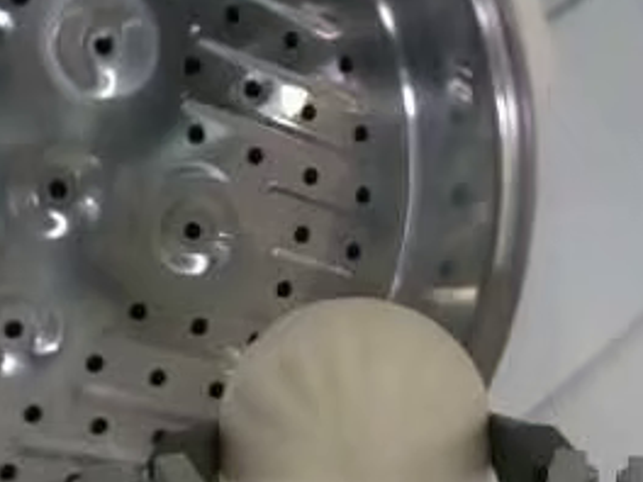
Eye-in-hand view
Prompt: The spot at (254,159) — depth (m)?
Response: 0.313 m

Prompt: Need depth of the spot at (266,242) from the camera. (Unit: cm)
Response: 31.5 cm

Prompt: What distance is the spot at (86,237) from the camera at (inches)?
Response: 11.3 in

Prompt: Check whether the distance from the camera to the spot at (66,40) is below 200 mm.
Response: no

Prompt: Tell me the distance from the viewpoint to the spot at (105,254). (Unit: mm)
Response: 291 mm

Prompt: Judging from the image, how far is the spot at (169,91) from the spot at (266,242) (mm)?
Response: 68 mm

